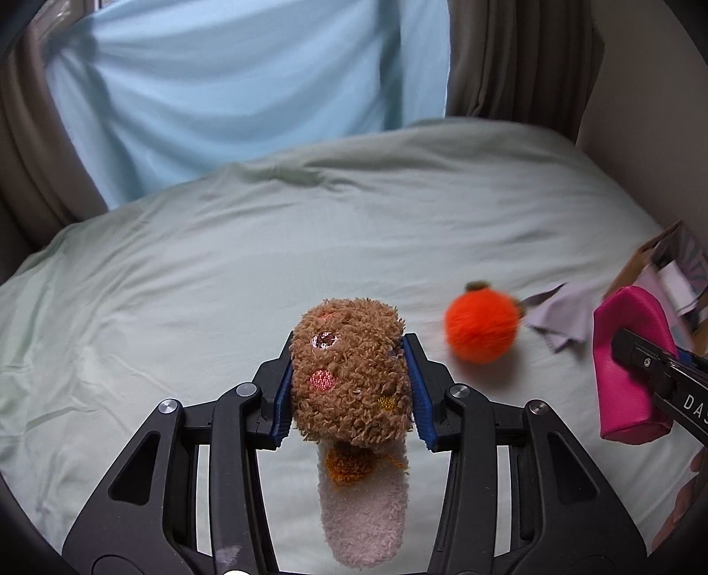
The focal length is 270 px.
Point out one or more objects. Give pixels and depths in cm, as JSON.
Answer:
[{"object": "mushroom plush", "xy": [352, 381], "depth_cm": 7.9}]

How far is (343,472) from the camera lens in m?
0.074

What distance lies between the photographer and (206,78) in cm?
54.0

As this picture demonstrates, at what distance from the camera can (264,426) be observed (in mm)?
64

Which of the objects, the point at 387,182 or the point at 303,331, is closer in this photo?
the point at 303,331

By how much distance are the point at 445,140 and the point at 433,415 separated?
1.783 ft

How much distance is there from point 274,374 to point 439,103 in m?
0.919

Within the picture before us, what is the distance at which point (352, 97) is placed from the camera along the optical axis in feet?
2.324

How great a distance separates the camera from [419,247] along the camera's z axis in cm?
34.8

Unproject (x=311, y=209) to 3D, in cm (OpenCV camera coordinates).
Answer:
(-6.7, -9.7, 41.7)

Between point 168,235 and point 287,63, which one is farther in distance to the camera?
point 287,63

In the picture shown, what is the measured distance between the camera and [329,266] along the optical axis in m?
0.337

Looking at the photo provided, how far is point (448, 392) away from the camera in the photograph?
0.240 feet

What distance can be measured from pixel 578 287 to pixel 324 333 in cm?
30.4

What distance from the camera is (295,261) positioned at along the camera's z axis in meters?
0.345

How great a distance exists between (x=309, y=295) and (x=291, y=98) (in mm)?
653

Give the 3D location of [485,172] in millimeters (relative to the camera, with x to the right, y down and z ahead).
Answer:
(252, -190, 458)

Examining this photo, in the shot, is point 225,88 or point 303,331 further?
point 225,88
